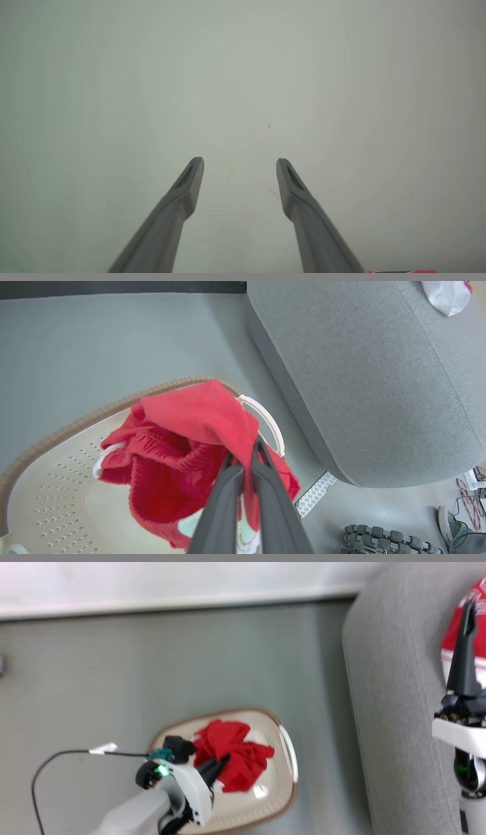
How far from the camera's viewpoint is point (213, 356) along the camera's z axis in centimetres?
47.9

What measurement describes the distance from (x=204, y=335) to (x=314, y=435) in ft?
1.244

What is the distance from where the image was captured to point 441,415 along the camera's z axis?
0.262 meters

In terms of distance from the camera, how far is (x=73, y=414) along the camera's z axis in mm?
303

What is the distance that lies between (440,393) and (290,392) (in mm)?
251

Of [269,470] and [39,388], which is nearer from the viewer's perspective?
[269,470]

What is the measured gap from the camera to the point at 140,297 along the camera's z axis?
0.427m

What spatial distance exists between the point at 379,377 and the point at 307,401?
0.138m

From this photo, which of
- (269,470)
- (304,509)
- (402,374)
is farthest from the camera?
(304,509)

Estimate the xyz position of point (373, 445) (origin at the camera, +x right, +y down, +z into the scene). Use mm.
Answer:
(239, 37, 331)

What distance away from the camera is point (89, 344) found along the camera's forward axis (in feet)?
1.136

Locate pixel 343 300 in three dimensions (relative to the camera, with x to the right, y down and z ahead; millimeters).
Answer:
(161, -200, 284)

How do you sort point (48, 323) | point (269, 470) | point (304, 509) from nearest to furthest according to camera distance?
1. point (269, 470)
2. point (48, 323)
3. point (304, 509)

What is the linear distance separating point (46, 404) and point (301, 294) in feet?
1.562

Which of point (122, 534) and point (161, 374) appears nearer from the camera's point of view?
point (122, 534)

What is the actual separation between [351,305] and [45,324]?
0.539 metres

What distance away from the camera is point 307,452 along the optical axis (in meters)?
0.531

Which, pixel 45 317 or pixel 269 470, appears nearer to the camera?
pixel 269 470

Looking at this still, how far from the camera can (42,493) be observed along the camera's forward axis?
181mm

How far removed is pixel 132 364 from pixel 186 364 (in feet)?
0.368

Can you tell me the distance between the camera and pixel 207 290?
0.521 m

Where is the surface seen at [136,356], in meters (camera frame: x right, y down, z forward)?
(-0.223, -0.146, 0.384)

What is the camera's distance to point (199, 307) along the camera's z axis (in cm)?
50.3
